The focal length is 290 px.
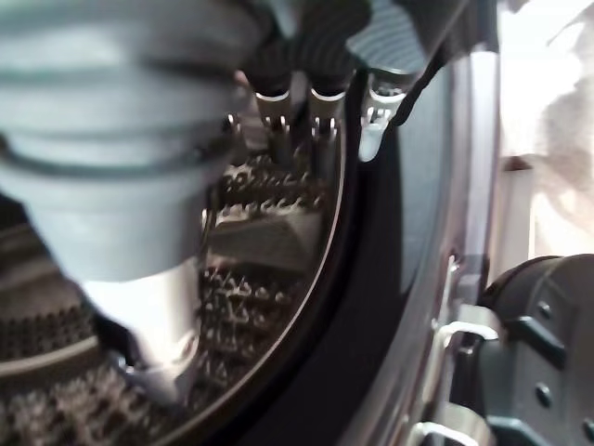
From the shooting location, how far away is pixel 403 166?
0.662 feet

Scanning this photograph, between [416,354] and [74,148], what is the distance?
157 mm

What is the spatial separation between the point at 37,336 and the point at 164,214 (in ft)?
1.497

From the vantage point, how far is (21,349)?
0.368m

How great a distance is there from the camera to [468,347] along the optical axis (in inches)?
7.16

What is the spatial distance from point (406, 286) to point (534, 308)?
8.3cm

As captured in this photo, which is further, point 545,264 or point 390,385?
point 545,264

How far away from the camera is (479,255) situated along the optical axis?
231 millimetres

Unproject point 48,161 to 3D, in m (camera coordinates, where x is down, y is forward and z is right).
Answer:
(-0.013, 0.051, -0.041)

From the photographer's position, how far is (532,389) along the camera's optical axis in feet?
0.473

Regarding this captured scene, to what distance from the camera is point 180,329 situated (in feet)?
0.263

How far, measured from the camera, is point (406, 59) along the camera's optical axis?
0.249 feet

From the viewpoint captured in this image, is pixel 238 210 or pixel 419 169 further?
pixel 238 210

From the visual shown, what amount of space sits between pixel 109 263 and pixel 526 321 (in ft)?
0.690

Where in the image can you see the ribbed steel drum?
(269, 280)

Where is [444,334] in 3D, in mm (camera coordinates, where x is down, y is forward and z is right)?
(61, 186, 101)

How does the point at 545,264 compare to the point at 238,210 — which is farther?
the point at 238,210

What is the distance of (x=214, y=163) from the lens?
0.206 feet
